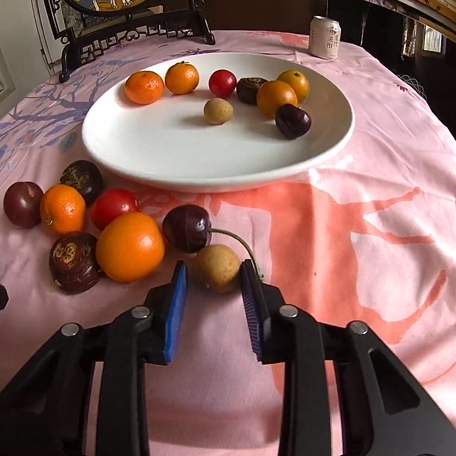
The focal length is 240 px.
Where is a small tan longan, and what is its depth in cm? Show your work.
Pixel: (215, 268)
Endpoints: (208, 289), (217, 244)
Size in the image = √((217 - 208)² + (289 - 244)²) = 46 px
Real size ≈ 2.3 cm
Distance from the camera = focal length · real size / size in the image = 240 · 2.3 / 46 = 12.0 cm
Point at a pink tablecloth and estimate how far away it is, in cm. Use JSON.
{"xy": [351, 264], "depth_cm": 12.1}
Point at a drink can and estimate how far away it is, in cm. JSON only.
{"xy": [325, 36], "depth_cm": 33.3}
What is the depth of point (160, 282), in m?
0.127
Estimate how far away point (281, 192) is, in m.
0.160
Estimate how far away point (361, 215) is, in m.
0.141
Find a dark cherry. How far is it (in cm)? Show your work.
Pixel: (187, 227)
Endpoints: (181, 205), (193, 253)
Size in the image = √((193 - 181)² + (253 - 205)²) = 49 px
Real size ≈ 2.6 cm
Distance from the camera = focal length · real size / size in the image = 240 · 2.6 / 49 = 12.7 cm
